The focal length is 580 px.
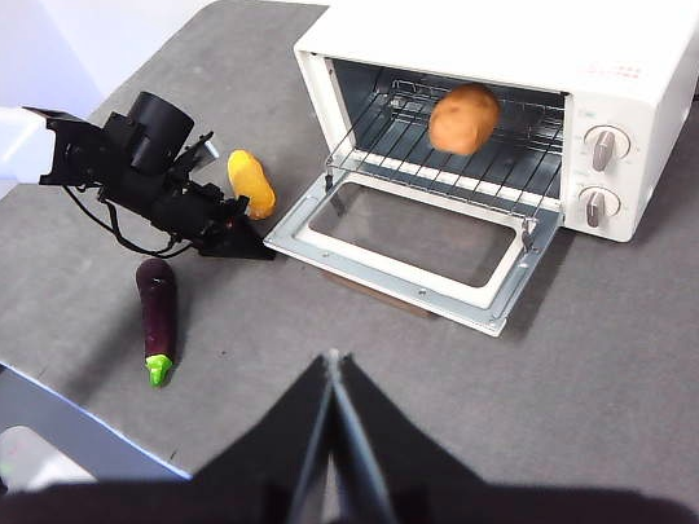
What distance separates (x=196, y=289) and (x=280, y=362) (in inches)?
6.41

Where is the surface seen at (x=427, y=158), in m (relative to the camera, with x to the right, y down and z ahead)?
(0.089, -0.118, 0.664)

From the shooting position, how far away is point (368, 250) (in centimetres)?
63.8

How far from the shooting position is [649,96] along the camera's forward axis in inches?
17.95

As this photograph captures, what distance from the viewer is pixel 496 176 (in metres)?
0.63

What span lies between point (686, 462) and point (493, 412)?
0.512 feet

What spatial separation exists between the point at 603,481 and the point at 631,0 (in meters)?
0.42

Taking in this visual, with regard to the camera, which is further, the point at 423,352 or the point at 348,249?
the point at 348,249

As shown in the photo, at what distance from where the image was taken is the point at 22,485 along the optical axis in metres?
0.60

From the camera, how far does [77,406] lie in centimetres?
65.2

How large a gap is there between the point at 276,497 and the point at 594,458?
1.666 feet

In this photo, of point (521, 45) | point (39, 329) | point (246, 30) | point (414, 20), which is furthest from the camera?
point (246, 30)

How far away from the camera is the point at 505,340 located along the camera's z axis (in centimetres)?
58.5

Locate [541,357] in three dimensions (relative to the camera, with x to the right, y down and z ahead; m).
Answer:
(0.184, 0.092, 0.566)

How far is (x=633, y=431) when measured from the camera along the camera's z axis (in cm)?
50.8

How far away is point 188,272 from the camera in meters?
0.73

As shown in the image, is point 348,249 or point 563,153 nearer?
point 563,153
